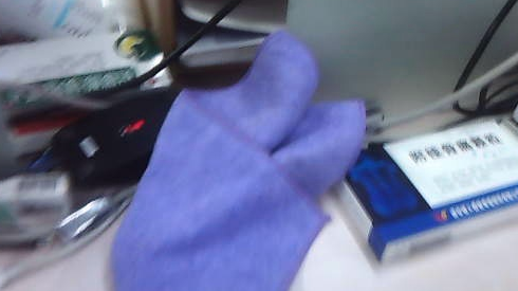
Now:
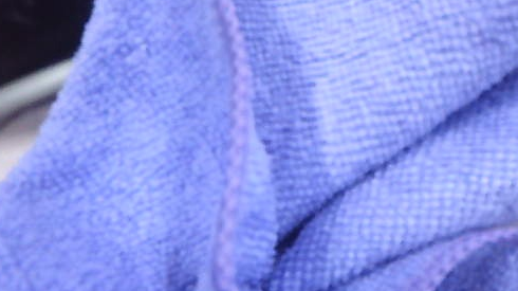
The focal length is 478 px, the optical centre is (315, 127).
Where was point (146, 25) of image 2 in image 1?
[205, 164]
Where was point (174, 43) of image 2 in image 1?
[213, 168]
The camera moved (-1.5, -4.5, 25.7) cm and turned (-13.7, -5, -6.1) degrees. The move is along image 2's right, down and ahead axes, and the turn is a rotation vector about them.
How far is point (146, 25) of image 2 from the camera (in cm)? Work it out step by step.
Match in image 1: (205, 164)
Lens distortion: small
With the camera's turn undone = (205, 164) rotated by (13.7, 5, 6.1) degrees = (250, 40)
Shift in x = 250 - 146 = 104 px
Pixels from centre = 250 - 315 = -65 px
Depth = (focal length · move right - pixels from centre · move ahead) / shift = (478 · (-1.5) - (-65) · 25.7) / 104 = (-717 - (-1670.5)) / 104 = 953.5 / 104 = 9.2 cm
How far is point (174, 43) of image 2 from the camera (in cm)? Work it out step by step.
Match in image 1: (213, 168)
Lens distortion: small
With the camera's turn undone = (213, 168) rotated by (13.7, 5, 6.1) degrees = (258, 45)
Shift in x = 258 - 174 = 84 px
Pixels from centre = 258 - 315 = -57 px
Depth = (focal length · move right - pixels from centre · move ahead) / shift = (478 · (-1.5) - (-57) · 25.7) / 84 = (-717 - (-1464.9)) / 84 = 747.9 / 84 = 8.9 cm
